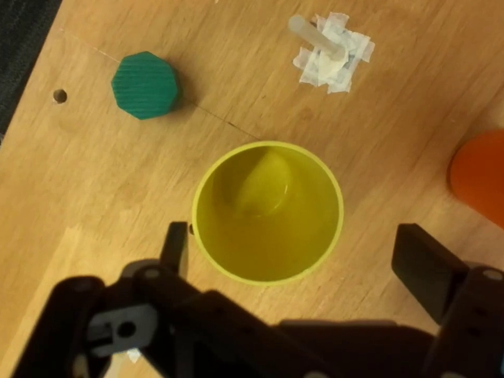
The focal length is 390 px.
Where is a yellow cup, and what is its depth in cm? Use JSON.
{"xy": [268, 205], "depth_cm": 28.1}
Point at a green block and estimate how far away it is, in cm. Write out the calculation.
Location: (146, 90)
Opposite edges: (117, 70), (175, 103)
Span in pixels = √((175 - 117)² + (103 - 70)²) = 67 px
Real span ≈ 3.8 cm
Distance = focal length · real span / span in pixels = 390 · 3.8 / 67 = 22.1 cm
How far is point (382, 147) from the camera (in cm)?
27.3
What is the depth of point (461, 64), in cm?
25.9
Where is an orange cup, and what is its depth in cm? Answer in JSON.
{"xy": [501, 163], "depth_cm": 21.6}
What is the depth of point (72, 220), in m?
0.29
